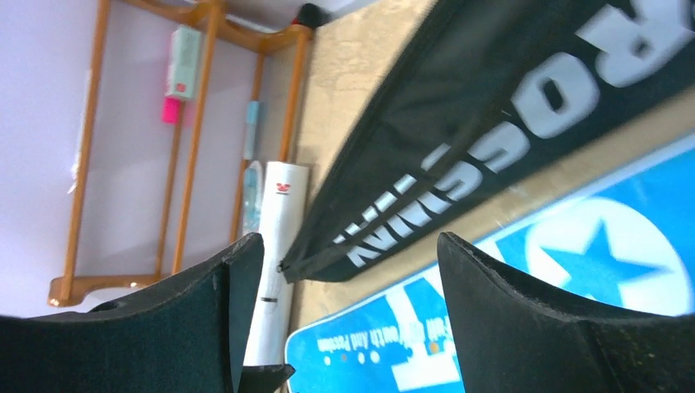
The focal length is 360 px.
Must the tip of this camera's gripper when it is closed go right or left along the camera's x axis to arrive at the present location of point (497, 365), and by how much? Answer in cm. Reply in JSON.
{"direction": "right", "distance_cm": 3.8}

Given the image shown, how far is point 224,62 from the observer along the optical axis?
69.0 centimetres

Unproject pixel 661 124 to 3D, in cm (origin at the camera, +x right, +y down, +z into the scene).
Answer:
(20.8, -5.3, 23.8)

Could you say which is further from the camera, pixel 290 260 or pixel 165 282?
pixel 290 260

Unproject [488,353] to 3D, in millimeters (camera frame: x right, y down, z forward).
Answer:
(36, 40, 94)

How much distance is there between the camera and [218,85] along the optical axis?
2.256 feet

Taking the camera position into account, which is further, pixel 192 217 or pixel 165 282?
pixel 192 217

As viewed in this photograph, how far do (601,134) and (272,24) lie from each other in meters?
0.594

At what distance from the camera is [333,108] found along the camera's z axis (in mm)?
543

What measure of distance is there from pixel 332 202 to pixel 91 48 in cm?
52.8

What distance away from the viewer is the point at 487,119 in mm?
221

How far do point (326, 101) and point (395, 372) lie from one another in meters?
0.394

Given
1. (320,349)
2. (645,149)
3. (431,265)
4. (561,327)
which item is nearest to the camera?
(561,327)

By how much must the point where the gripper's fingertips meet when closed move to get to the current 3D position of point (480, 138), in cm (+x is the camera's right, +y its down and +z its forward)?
(8.5, -5.7, 8.4)

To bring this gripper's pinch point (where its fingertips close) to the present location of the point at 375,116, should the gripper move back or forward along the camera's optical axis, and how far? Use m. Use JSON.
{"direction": "forward", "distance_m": 0.088}

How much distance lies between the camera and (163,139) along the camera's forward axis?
0.648 m

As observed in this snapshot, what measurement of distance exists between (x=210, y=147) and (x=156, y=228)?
18.2cm

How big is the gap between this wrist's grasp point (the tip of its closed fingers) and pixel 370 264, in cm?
26.9

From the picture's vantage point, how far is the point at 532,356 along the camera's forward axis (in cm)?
7.1

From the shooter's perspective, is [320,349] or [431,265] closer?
[431,265]

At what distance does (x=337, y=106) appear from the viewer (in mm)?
536

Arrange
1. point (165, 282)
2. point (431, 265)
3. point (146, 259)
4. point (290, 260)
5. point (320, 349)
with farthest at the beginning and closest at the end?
point (146, 259) > point (320, 349) > point (290, 260) > point (431, 265) > point (165, 282)

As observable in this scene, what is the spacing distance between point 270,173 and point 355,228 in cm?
23.9

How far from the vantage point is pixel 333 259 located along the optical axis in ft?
1.261

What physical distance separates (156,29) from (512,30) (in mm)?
649

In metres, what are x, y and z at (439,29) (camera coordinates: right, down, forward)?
(0.044, -0.090, 0.184)

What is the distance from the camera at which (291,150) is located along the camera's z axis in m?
0.630
